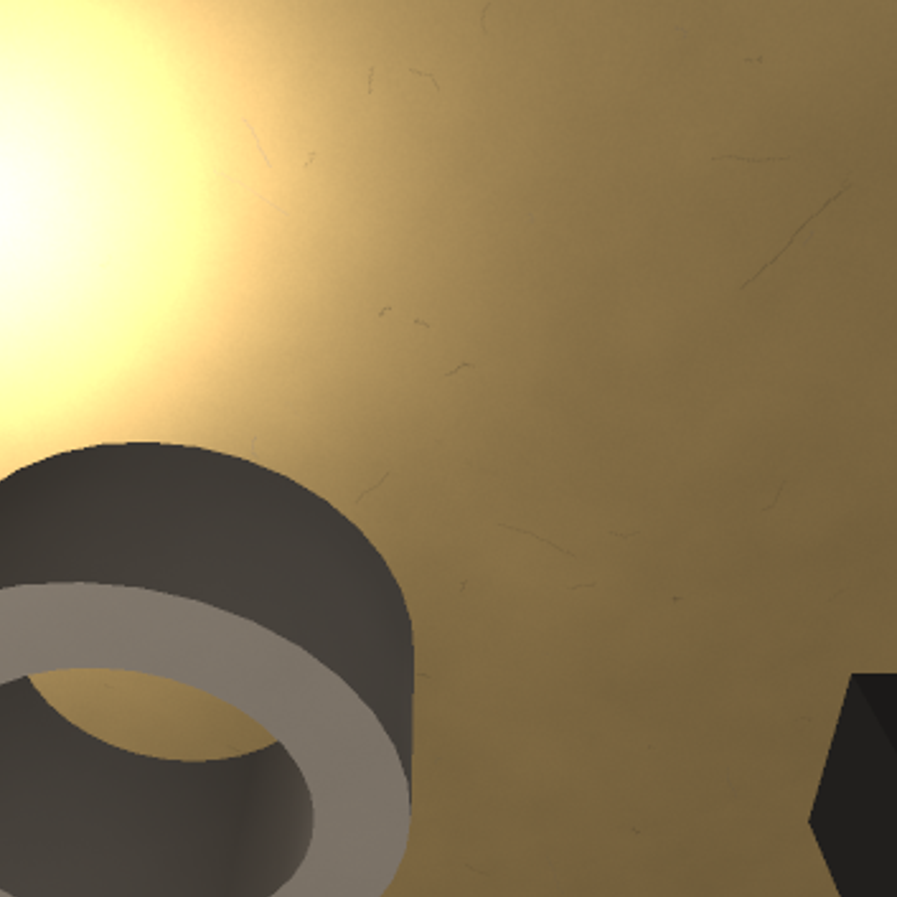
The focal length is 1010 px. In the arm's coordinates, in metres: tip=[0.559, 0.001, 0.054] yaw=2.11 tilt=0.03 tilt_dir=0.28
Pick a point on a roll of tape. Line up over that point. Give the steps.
Roll of tape: at (156, 600)
Where the gripper would land: (366, 263)
Offset right in the picture ~ -0.033 m
Offset up in the picture ~ -0.044 m
Picture right, in the arm's axes = (cos(yaw), sin(yaw)) = (cos(2.11), sin(2.11)) = (-0.513, 0.858)
Picture up, in the arm's axes = (-sin(yaw), cos(yaw)) = (-0.858, -0.513)
Move = offset right * picture right + offset up * picture up = -0.033 * (-0.513, 0.858) + (-0.044) * (-0.858, -0.513) = (0.055, -0.006) m
New position = tip + move = (0.559, 0.001) + (0.055, -0.006) = (0.614, -0.005) m
Length of the move = sqrt(0.055**2 + (-0.006)**2) = 0.055 m
Lined up before the move (within 0.02 m)? 0.055 >= 0.02, so no
